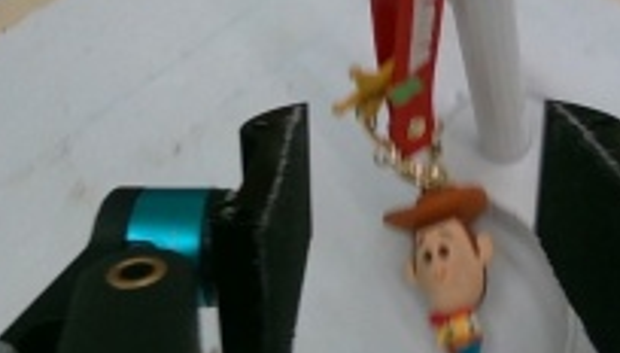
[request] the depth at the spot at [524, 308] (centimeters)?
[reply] 23.9
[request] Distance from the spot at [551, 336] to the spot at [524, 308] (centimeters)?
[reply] 1.3
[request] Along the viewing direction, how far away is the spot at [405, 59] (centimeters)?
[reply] 20.0
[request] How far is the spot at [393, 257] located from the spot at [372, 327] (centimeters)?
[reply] 3.0
